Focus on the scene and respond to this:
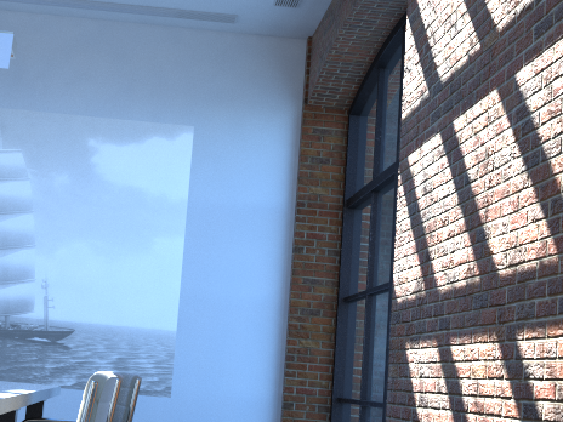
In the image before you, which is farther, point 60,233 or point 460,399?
point 60,233

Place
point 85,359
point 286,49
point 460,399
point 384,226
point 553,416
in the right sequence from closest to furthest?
point 553,416 → point 460,399 → point 384,226 → point 85,359 → point 286,49

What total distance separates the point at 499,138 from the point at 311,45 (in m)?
5.54

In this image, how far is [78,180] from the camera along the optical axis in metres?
9.21

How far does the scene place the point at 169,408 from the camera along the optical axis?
9.04 m

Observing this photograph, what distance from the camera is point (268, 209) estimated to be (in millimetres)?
9413

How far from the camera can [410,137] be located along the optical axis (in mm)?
5578

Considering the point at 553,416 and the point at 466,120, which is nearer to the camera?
the point at 553,416

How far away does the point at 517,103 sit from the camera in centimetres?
404

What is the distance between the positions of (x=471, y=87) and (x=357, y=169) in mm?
4755

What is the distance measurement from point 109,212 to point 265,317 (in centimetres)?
161

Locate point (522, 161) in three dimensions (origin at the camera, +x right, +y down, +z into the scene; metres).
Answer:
(0.85, -0.18, 3.93)

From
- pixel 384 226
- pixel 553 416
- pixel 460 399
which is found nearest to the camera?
pixel 553 416

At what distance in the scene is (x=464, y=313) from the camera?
444 cm

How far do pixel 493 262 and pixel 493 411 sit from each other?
0.55 metres

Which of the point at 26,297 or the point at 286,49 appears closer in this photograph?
the point at 26,297

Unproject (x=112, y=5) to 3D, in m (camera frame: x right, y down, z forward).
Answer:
(-1.44, -1.75, 9.03)

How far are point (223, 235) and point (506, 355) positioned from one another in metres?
5.57

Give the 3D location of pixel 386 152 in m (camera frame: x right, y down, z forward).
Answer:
(0.79, -0.45, 8.31)

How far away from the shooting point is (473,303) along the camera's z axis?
4.33m

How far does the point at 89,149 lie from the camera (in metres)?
9.26

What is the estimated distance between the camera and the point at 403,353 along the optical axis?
5337 mm

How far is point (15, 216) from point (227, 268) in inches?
74.3
